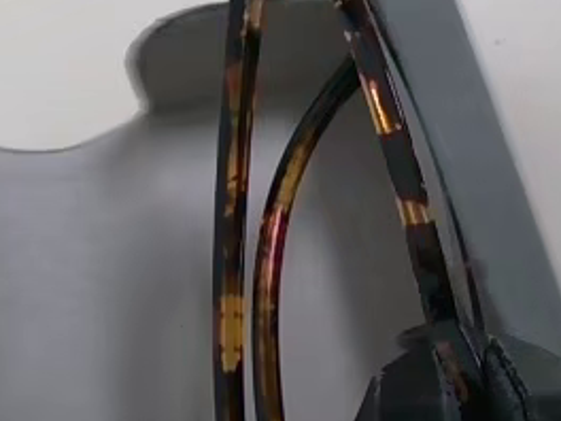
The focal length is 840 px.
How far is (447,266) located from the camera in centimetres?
10.0

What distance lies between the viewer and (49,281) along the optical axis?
0.514 feet

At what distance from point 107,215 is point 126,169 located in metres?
0.01

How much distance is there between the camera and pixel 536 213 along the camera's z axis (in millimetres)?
150

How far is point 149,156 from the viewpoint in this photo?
6.52 inches

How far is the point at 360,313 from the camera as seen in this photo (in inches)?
5.60

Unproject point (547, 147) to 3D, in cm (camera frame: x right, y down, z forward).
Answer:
(5.0, -1.2, 15.7)

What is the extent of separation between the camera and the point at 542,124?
16.0 centimetres

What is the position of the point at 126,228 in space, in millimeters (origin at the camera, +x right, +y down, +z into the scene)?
(-28, 4, 159)

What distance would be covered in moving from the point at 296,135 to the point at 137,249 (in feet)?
0.12

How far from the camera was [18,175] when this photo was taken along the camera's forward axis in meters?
0.17

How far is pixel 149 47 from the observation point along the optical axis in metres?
0.17

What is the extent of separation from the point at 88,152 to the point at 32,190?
12 millimetres

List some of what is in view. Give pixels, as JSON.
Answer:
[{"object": "glasses", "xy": [264, 271]}]
